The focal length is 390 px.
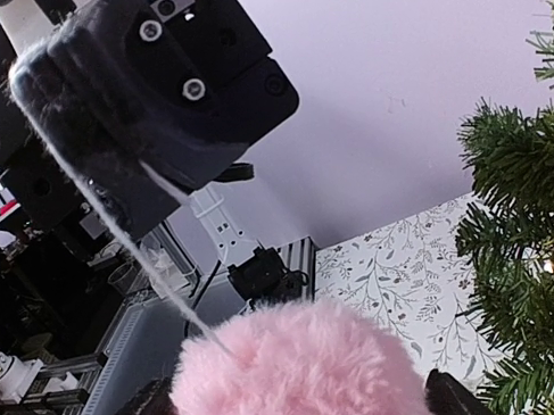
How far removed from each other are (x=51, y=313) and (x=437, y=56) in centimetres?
359.2

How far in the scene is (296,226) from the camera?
0.845 meters

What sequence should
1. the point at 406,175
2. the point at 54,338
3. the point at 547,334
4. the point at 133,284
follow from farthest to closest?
1. the point at 54,338
2. the point at 133,284
3. the point at 406,175
4. the point at 547,334

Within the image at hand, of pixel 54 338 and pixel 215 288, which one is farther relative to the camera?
pixel 54 338

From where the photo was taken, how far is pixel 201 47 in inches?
4.80

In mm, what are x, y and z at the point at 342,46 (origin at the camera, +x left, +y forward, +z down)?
(-118, 655, -292)

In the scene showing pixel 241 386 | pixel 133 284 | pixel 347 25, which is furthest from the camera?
pixel 133 284

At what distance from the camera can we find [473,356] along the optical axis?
413mm

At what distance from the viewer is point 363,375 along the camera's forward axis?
8.5 centimetres

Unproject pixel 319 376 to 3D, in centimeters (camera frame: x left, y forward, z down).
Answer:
(-1.0, 8.5, 4.0)

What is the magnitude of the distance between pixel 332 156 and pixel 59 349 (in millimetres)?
1400

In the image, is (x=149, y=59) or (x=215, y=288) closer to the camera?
(x=149, y=59)

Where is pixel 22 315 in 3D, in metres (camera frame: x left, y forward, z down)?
(2.087, 2.627, 0.885)

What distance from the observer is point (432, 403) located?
87 millimetres

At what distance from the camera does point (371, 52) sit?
654 mm

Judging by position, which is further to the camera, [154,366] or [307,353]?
[154,366]

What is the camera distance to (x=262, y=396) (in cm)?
8.4

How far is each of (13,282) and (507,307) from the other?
3.557 meters

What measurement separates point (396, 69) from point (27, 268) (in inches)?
141.45

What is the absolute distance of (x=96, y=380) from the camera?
75.6cm

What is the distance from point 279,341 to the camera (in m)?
0.093

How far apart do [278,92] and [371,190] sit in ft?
2.253

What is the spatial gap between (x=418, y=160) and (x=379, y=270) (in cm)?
24.7
